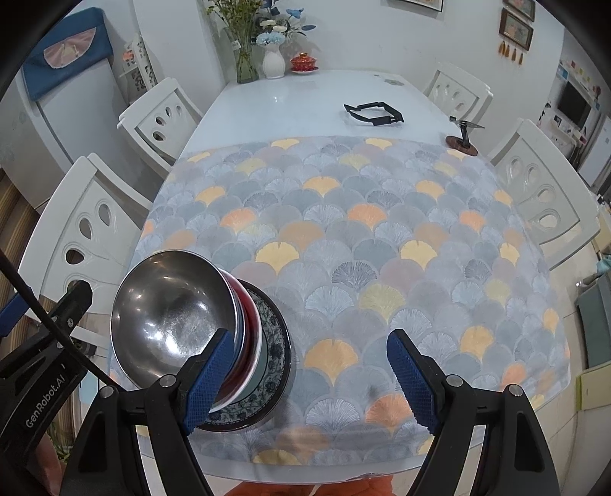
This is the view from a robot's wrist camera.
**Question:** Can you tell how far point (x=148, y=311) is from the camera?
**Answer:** 6.8 inches

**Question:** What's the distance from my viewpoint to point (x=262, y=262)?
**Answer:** 11.9 inches

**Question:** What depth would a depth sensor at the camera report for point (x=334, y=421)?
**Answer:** 8.3 inches

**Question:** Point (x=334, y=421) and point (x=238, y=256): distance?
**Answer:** 9.4 inches

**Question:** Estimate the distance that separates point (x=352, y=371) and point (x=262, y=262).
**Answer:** 6.8 inches

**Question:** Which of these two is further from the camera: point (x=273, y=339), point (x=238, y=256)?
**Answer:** point (x=238, y=256)

